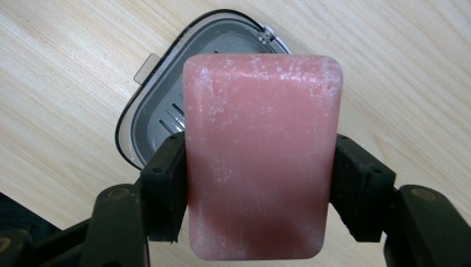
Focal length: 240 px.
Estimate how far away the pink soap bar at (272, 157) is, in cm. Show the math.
Real size ≈ 5.0 cm
Opposite edges: (187, 157), (332, 157)
Size in pixels = 332 − 187 = 145 px
Distance = focal length × real size ÷ size in pixels = 240 × 5.0 ÷ 145 = 8.3 cm
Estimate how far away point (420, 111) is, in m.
0.205
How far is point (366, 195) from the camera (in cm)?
7.2
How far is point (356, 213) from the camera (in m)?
0.075
